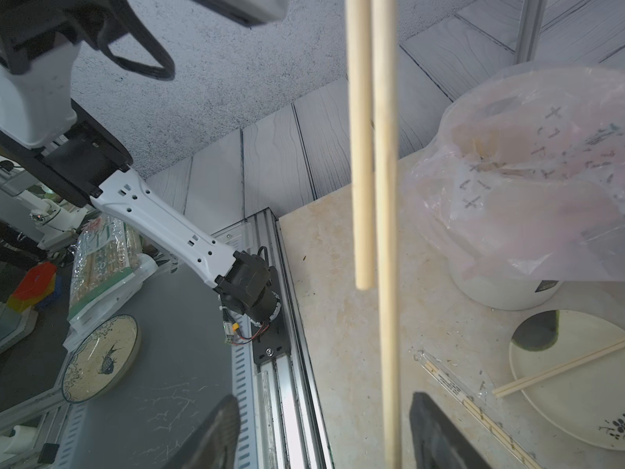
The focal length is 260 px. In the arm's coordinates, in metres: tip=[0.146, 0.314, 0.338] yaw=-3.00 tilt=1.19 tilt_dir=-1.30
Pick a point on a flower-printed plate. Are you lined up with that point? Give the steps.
Flower-printed plate: pixel (606, 406)
Going straight down, the gripper lands at: (405, 464)
Offset right in the image ≈ 0.233 m
Offset up in the image ≈ 0.049 m
Image right, in the arm's axes = (cos(yaw), sin(yaw)) = (cos(-3.00), sin(-3.00)) = (-0.990, -0.141)
Image up, in the arm's axes = (-sin(yaw), cos(yaw)) = (0.141, -0.990)
Move = offset right * image right + offset up * image up = 0.233 * (-0.990, -0.141) + 0.049 * (0.141, -0.990) = (-0.224, -0.081) m
New position = tip + move = (0.146, 0.314) + (-0.224, -0.081) = (-0.078, 0.233) m
Distance to move = sqrt((-0.224)^2 + (-0.081)^2) = 0.238 m
Lined up (within 0.02 m)? 0.238 >= 0.02, so no
